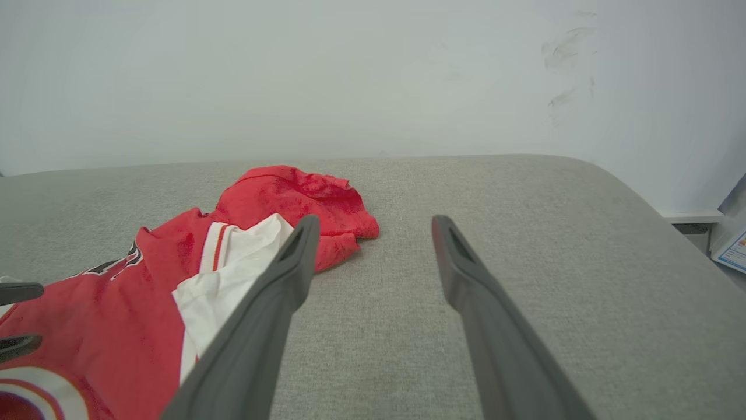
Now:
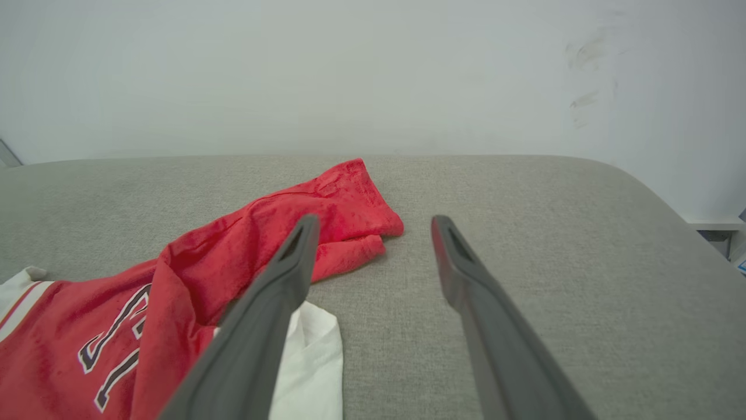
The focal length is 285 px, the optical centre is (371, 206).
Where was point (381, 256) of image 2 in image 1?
[357, 256]
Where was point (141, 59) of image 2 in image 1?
[121, 68]
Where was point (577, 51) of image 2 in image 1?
[552, 52]
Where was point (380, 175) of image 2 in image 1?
[360, 178]
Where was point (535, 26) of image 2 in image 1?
[510, 28]
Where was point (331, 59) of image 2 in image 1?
[312, 64]
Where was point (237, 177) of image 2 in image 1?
[217, 183]
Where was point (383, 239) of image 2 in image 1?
[358, 240]
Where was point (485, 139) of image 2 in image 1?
[467, 139]
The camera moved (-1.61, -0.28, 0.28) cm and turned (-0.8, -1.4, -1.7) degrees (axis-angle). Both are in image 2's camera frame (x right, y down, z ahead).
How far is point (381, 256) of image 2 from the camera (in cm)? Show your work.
Match in image 1: (357, 256)
Lens distortion: small
Corrected for the turn = (357, 256) rotated by (0.8, 1.4, 1.7) degrees = (363, 252)
Shift in x = 363 − 381 = -18 px
Pixels from centre = 363 − 371 = -8 px
Depth = (focal length × move right − pixels from centre × move ahead) / shift = (285 × (-1.61) − (-8) × 0.28) / (-18) = (-458.85 − (-2.24)) / (-18) = -456.61 / (-18) = 25.4 cm
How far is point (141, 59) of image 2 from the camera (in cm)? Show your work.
Match in image 1: (121, 68)
Lens distortion: too large to triangulate
Depth by eye ≈ 54.3 cm
